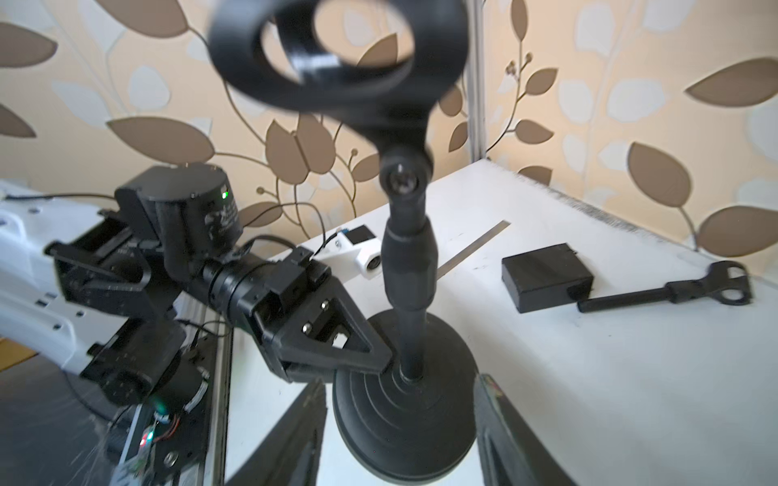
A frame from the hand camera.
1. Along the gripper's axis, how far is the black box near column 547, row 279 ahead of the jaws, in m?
Approximately 0.259 m
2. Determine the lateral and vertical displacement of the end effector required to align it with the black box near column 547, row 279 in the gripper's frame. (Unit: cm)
Right 21.1 cm and down 13.2 cm
